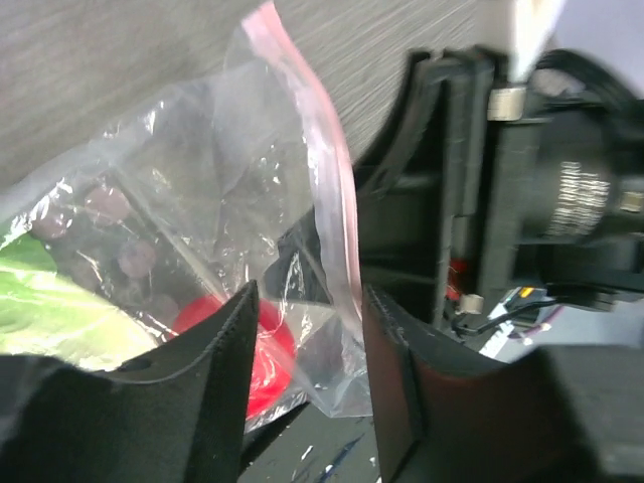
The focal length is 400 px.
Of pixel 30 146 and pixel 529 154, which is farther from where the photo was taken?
pixel 30 146

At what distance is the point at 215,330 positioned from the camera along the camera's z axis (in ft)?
0.324

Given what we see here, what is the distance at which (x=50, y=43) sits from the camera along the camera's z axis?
24.4 centimetres

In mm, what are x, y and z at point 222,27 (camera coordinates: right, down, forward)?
(-75, -163, 295)

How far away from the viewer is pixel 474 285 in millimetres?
155

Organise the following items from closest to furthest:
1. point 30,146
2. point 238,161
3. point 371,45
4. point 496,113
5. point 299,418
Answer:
point 496,113
point 30,146
point 238,161
point 299,418
point 371,45

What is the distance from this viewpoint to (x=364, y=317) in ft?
0.458

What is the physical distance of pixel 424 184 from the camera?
0.141 metres

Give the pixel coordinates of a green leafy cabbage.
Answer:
(50,302)

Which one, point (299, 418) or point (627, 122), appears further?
point (299, 418)

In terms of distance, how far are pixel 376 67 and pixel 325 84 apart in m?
0.059

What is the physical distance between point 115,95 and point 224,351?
239 mm

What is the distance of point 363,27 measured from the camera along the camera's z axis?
0.355 metres

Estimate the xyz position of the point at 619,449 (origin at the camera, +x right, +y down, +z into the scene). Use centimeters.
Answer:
(2.3, 1.6, 3.1)

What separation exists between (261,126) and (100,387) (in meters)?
0.283

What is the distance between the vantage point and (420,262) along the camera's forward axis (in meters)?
0.158

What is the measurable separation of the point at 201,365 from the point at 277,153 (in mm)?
252

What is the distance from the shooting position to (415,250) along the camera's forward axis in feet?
0.520
